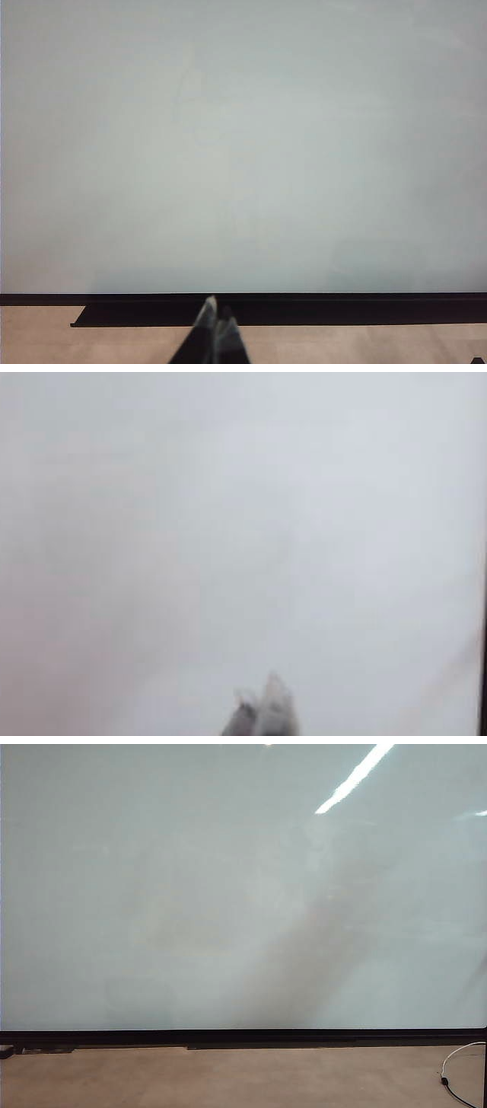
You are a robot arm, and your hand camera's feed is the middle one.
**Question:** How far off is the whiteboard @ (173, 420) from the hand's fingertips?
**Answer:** Distance is 230 millimetres.

